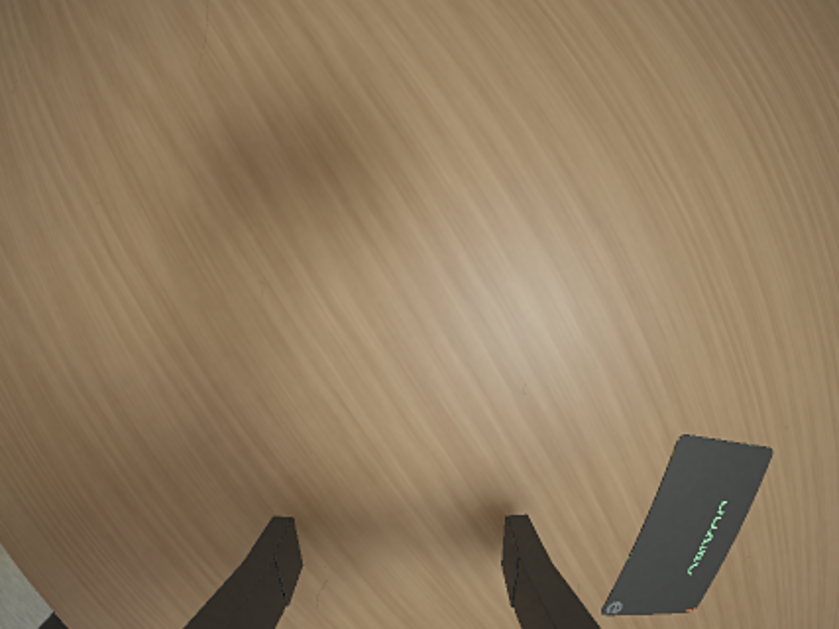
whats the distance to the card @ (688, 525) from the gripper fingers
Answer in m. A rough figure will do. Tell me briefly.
The separation between the fingertips and the card @ (688, 525) measures 0.11m.
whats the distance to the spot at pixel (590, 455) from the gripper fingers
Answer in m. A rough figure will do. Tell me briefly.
The separation between the fingertips and the spot at pixel (590, 455) measures 0.07m.
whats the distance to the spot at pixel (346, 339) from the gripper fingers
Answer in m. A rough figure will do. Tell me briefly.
The separation between the fingertips and the spot at pixel (346, 339) measures 0.07m.
